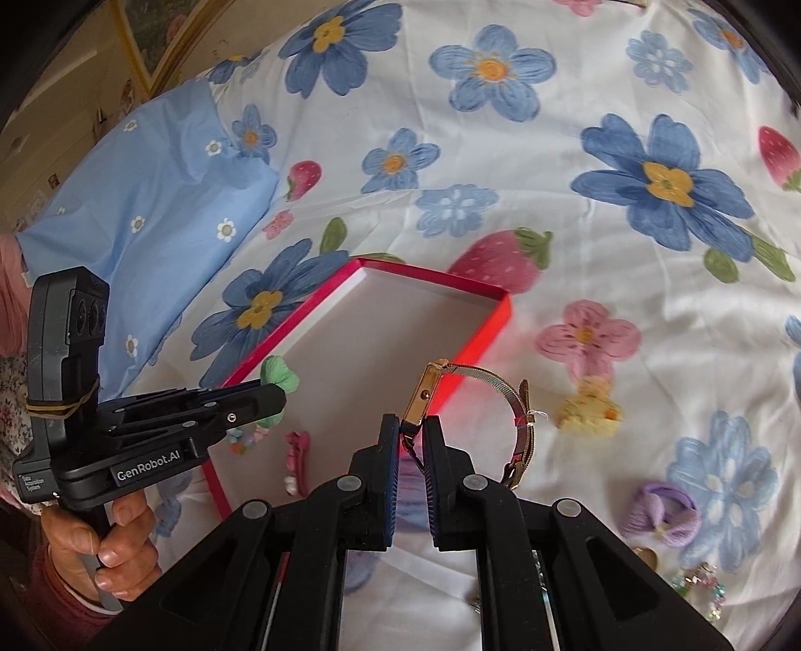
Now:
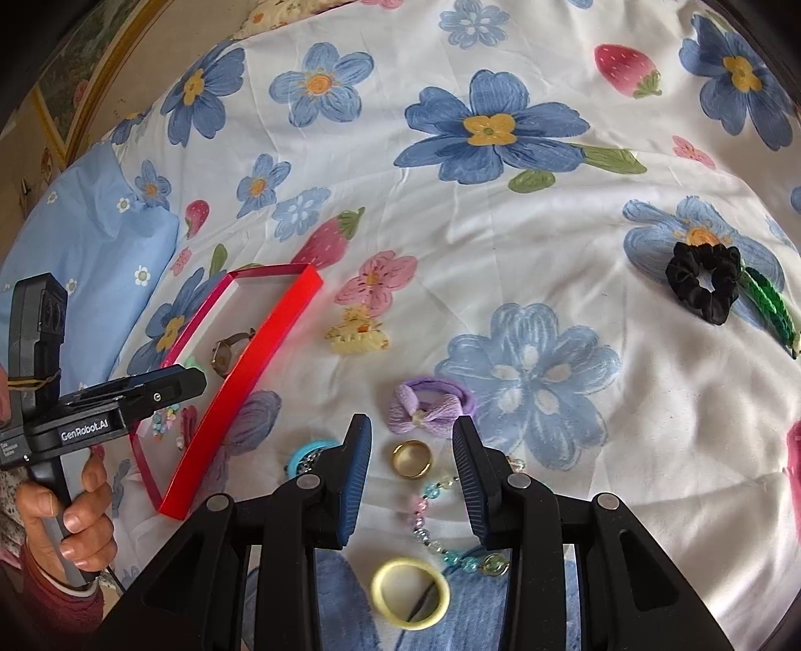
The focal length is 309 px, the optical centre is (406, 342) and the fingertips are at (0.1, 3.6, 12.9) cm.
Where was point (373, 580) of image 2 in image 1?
out of view
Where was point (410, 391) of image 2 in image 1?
[658, 501]
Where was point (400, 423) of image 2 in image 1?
[639, 531]
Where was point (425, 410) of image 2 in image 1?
[668, 522]
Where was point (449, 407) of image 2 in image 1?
[691, 523]
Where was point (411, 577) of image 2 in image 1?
out of view
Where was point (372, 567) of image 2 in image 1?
out of view
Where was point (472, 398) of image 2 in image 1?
[696, 509]
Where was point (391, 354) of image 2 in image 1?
[618, 444]
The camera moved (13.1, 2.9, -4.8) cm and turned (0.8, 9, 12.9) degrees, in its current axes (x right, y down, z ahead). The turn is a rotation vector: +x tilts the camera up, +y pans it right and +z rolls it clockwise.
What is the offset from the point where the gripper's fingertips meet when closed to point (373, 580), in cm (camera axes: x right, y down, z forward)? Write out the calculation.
Same point in image 1: out of view, so can't triangulate
Depth ≈ 11.5 cm
Right of the camera ≈ -1.6 cm
Down from the camera ≈ 11.4 cm
From the fingertips = (right, down, depth) - fingertips = (-1.6, 11.4, 11.5) - (0.1, 3.6, 12.9) = (-1.7, 7.8, -1.4) cm
Between the fingers? no
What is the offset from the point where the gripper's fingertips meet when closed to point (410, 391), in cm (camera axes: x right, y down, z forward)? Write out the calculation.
Same point in image 1: (658, 501)
Lens distortion: too large to triangulate
Depth ≈ 17.4 cm
Right of the camera = (x - centre x) · depth / focal length = (410 - 406) · 17.4 / 309 = 0.2 cm
Down from the camera = (y - centre y) · depth / focal length = (391 - 342) · 17.4 / 309 = 2.8 cm
From the fingertips = (right, down, depth) - fingertips = (0.2, 2.8, 17.4) - (0.1, 3.6, 12.9) = (0.1, -0.8, 4.5) cm
Between the fingers? no
